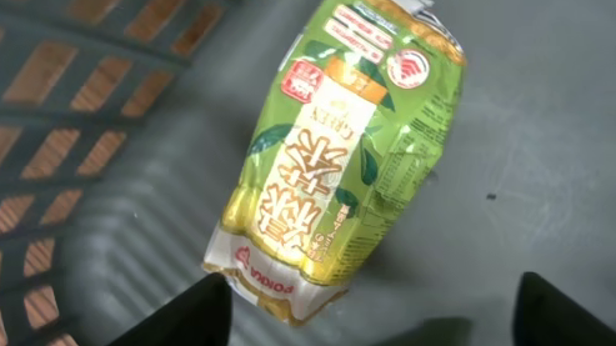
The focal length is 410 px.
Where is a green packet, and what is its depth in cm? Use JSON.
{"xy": [361, 99], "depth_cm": 14.9}
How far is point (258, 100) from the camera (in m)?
0.19
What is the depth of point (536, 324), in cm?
7.4
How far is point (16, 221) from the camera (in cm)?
17.0
